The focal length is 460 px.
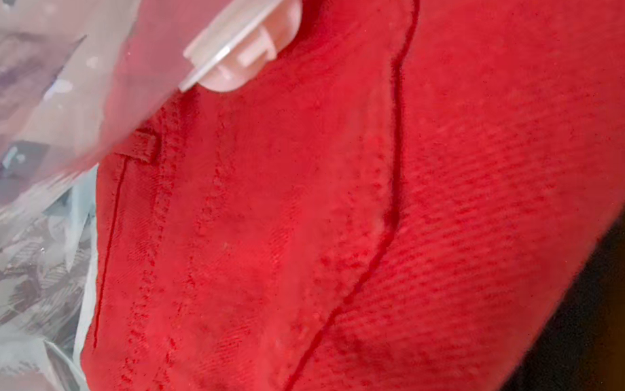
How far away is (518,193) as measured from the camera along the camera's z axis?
7.7 cm

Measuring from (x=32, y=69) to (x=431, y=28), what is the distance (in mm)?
621

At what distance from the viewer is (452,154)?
0.082m

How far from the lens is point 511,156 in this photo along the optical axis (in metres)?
0.078

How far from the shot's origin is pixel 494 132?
80 millimetres

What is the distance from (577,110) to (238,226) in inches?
4.40

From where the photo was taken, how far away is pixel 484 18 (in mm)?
86

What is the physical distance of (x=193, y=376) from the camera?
15.3 cm

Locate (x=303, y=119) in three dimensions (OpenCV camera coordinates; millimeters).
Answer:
(-3, -21, 142)

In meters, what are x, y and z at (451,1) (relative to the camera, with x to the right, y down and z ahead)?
(0.026, -0.034, 0.092)

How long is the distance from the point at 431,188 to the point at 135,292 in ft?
0.540

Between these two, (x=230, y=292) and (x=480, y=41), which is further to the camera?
(x=230, y=292)

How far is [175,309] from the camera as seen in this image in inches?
6.97

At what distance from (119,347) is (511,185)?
0.186 m

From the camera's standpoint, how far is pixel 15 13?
21.67 inches

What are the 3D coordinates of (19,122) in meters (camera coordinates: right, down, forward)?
(-0.377, -0.087, 0.569)

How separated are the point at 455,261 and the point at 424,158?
0.018 m

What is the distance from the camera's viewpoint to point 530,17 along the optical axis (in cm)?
8.1
